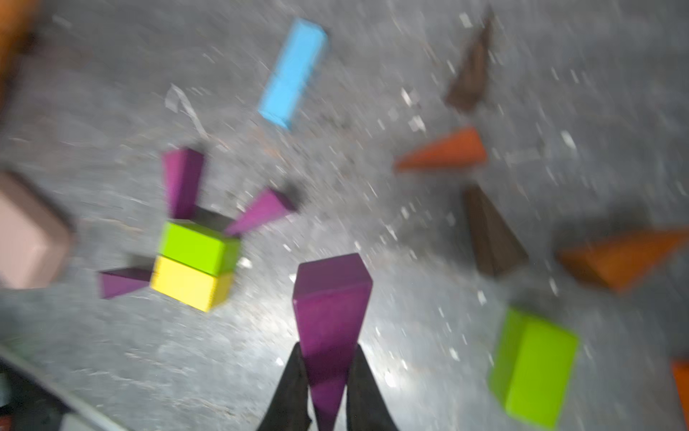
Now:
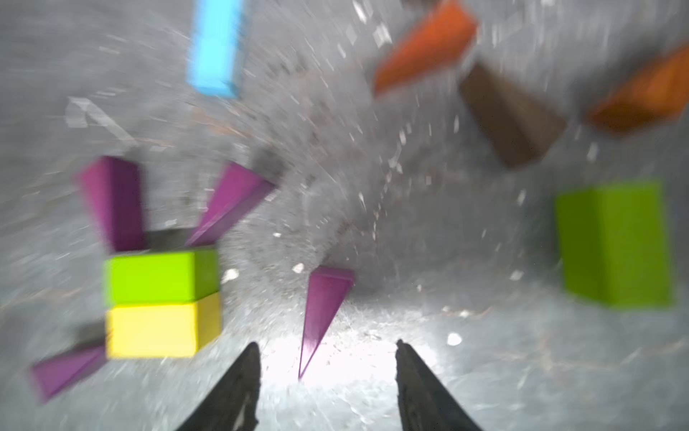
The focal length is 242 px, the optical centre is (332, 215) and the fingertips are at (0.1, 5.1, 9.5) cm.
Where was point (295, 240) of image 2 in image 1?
[297, 257]
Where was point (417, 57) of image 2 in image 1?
[431, 159]
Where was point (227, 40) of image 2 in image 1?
[296, 87]
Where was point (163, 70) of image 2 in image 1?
[243, 89]
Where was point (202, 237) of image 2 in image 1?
[234, 232]
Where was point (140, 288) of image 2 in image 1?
[183, 252]
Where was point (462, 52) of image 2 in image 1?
[469, 169]
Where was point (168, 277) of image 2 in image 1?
[203, 253]
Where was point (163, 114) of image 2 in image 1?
[233, 123]
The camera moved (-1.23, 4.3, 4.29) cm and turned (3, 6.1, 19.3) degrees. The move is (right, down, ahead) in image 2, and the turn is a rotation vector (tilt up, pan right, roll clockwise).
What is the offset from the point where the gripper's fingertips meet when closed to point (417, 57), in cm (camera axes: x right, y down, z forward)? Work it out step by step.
Match in image 1: (431, 159)
Lens distortion: small
With the camera's turn undone = (431, 159) rotated by (-3, -6.1, -19.3) degrees = (381, 150)
Shift in y = 150 - 57 = 93 px
Pixels from centre = 150 - 215 = -65 px
Depth = (focal length × move down - pixels from centre × move ahead) / shift = (242 × 4.3 - (-65) × 4.29) / 93 = (1040.6 - (-278.85)) / 93 = 1319.45 / 93 = 14.2 cm
Right of the camera ≈ 5.0 cm
Down from the camera ≈ -8.7 cm
Offset = (right, down, depth) - fingertips = (5.0, -8.7, 14.2) - (0.1, 5.1, 9.5) = (4.9, -13.8, 4.7) cm
Between the fingers? no
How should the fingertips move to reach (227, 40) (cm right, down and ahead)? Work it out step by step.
Match in image 1: (296, 87)
Lens distortion: small
With the camera's turn undone = (296, 87) rotated by (-3, -6.1, -19.3) degrees = (232, 122)
Shift in y = 122 - 40 = 82 px
Pixels from centre = 122 - 215 = -93 px
Depth = (focal length × move down - pixels from centre × move ahead) / shift = (242 × 4.3 - (-93) × 4.29) / 82 = (1040.6 - (-398.97)) / 82 = 1439.57 / 82 = 17.6 cm
Right of the camera ≈ -7.6 cm
Down from the camera ≈ -11.9 cm
Offset = (right, down, depth) - fingertips = (-7.6, -11.9, 17.6) - (0.1, 5.1, 9.5) = (-7.7, -17.0, 8.1) cm
Between the fingers? no
